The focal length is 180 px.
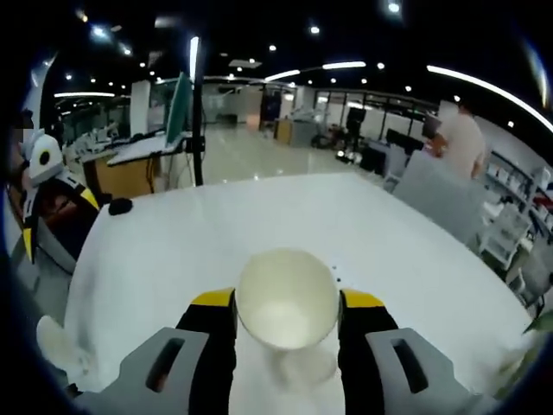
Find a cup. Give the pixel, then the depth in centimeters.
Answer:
(287,298), 10.7 centimeters

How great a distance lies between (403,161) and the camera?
2.039 metres

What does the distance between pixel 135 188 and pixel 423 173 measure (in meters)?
2.282

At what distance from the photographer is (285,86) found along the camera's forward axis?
208.15 inches

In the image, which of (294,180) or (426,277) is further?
(294,180)

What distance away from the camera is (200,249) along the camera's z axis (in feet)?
1.134

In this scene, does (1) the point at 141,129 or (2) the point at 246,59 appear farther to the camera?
(1) the point at 141,129

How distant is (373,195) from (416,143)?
4149 mm

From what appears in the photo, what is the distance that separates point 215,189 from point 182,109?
1.094 feet

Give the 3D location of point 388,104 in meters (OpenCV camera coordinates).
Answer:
(3.185, -3.253, 4.263)

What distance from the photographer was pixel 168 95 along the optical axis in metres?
4.329

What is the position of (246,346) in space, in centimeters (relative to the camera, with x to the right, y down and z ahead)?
(-5.2, 18.7, 19.7)

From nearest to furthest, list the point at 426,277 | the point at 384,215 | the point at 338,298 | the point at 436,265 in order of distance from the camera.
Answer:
the point at 338,298
the point at 426,277
the point at 436,265
the point at 384,215

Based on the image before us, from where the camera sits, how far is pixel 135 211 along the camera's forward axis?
41.2cm

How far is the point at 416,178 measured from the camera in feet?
2.243

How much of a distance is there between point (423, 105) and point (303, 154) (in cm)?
392.4

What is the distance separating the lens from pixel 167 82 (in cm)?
404.6

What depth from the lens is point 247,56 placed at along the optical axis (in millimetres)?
3752
